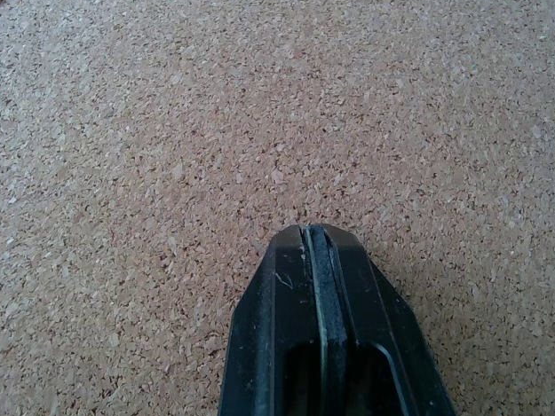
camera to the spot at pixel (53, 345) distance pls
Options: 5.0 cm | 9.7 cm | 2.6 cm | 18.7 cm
9.7 cm
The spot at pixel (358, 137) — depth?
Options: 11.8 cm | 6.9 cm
11.8 cm
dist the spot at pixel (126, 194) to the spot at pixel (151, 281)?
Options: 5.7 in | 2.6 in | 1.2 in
1.2 in
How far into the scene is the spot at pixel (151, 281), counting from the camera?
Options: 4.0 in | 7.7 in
4.0 in
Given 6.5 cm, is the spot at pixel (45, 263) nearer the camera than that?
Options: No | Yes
No
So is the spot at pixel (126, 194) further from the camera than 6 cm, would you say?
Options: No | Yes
Yes
